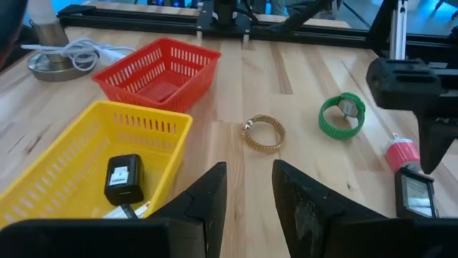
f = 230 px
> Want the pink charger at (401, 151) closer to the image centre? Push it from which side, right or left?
Right
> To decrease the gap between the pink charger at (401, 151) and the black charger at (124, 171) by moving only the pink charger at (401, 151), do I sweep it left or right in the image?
Left
